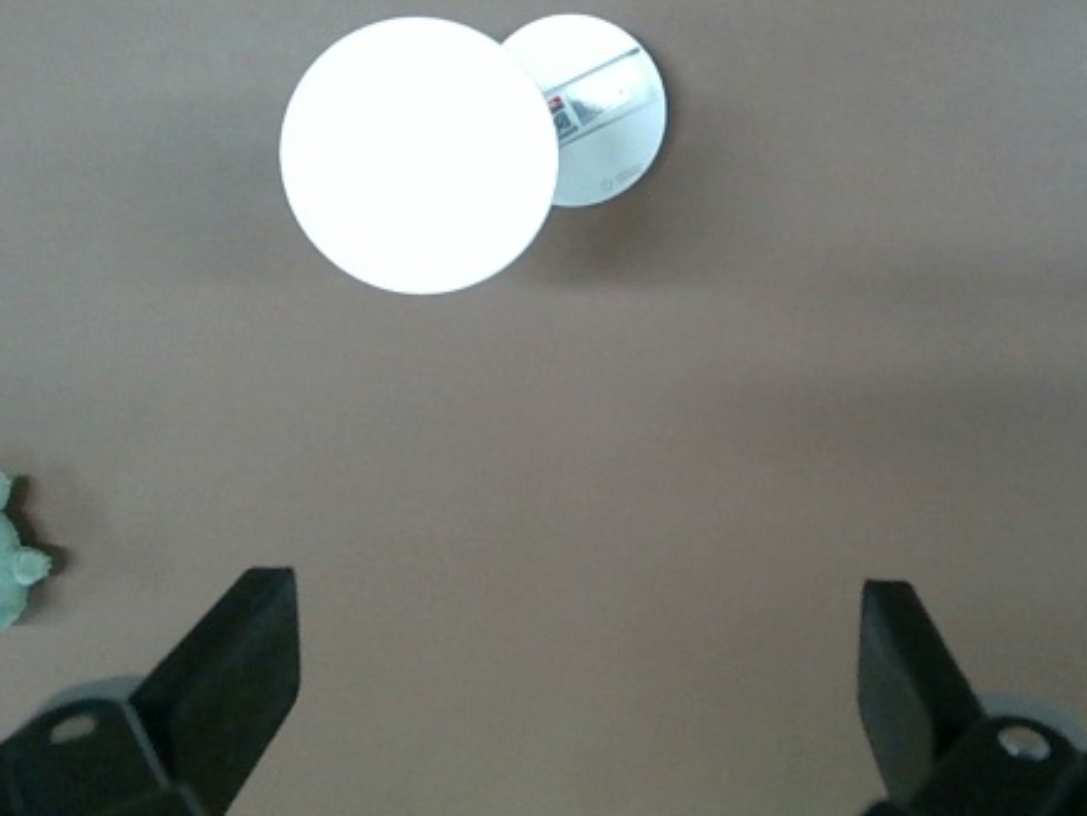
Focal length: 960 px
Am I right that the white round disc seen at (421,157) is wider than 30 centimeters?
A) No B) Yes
A
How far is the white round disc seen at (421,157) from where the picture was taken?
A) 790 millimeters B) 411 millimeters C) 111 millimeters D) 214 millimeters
B
